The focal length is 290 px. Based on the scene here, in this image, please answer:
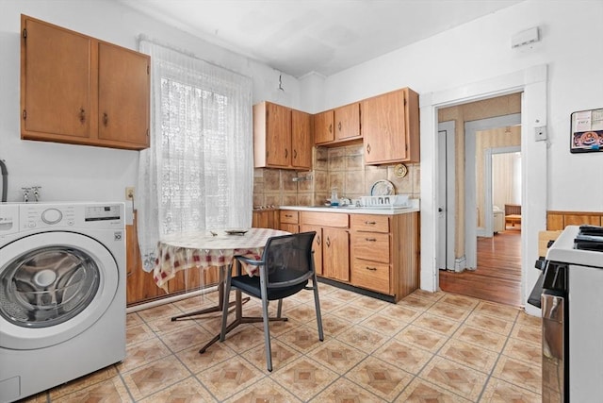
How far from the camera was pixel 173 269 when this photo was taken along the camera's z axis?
1903 mm

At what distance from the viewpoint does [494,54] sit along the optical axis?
2.69m

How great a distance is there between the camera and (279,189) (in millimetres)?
3928

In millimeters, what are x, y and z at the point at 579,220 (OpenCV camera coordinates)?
(2175, 147, 2252)

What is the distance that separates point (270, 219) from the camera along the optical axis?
3.71 metres

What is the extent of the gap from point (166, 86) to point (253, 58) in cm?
129

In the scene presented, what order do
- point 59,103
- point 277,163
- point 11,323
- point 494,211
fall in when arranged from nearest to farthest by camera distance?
point 11,323 < point 59,103 < point 277,163 < point 494,211

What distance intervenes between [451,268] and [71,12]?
4884 mm

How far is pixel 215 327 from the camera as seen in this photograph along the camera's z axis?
7.54 feet

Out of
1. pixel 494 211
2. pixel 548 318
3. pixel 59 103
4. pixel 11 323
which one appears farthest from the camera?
pixel 494 211

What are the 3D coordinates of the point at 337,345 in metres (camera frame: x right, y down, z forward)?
(0.25, 1.00, 1.99)

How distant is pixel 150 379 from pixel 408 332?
1753 millimetres

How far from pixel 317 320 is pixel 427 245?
1.61 meters

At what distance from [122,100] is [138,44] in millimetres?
736

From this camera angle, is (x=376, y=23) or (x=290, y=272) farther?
(x=376, y=23)

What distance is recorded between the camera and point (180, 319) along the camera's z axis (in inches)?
95.9

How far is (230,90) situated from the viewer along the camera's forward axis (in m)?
3.28

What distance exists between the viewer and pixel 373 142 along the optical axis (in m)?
3.32

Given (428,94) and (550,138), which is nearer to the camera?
(550,138)

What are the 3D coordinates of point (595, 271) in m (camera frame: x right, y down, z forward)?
(0.67, 0.16, 0.65)

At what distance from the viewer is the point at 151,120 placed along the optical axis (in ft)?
8.69

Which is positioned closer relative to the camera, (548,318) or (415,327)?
(548,318)

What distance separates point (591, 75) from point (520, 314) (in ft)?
6.51
